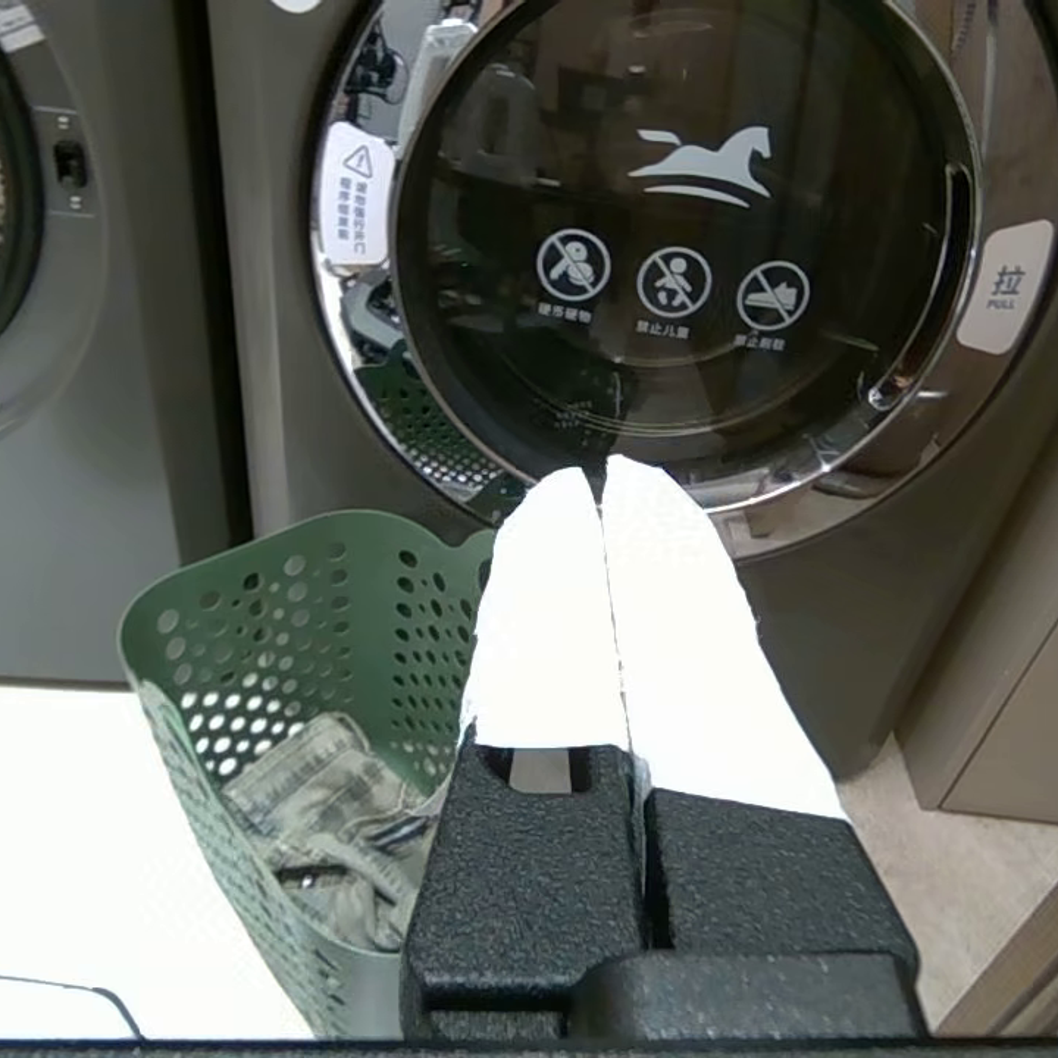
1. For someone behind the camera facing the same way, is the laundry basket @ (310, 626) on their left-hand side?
Yes
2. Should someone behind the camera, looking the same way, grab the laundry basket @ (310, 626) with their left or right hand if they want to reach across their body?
Right
